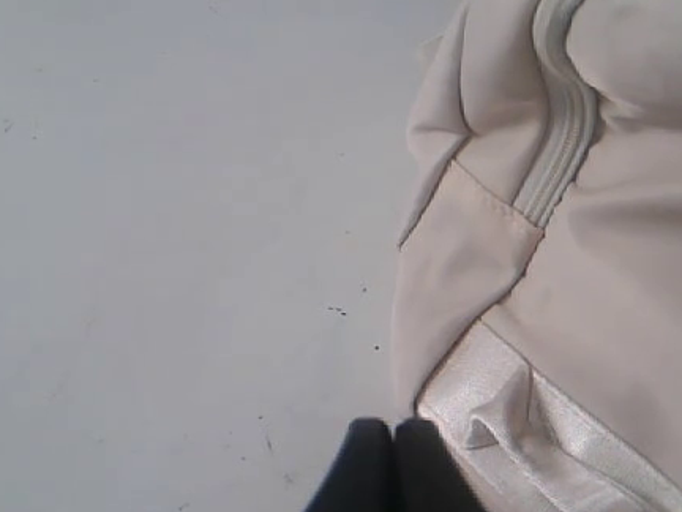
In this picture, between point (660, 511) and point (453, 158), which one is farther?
point (453, 158)

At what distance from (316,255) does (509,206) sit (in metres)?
0.114

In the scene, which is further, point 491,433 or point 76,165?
point 76,165

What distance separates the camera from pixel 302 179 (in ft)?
1.347

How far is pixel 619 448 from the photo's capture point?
0.745 feet

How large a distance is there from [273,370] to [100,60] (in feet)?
1.011

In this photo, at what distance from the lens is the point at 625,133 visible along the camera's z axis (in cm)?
23.3

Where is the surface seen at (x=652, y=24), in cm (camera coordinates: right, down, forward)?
(6.7, -4.9, 16.5)

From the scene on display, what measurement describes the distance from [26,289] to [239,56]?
224mm

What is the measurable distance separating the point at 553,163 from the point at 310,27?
0.317m

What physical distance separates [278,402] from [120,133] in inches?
9.06

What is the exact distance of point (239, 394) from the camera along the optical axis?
30.7 cm

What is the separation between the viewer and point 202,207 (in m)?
0.401

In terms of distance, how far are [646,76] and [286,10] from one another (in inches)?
16.70

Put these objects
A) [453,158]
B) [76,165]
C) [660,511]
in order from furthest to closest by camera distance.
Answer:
[76,165]
[453,158]
[660,511]

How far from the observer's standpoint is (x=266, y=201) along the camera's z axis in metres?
0.400

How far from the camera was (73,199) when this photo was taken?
0.418 m

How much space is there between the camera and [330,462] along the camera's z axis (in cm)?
27.8

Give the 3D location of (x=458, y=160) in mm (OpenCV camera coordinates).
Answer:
(45, -36, 293)

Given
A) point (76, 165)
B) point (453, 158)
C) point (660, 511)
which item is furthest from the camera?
point (76, 165)

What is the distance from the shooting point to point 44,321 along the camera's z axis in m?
0.351

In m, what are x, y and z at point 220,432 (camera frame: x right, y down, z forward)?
(-0.045, 0.066, 0.294)
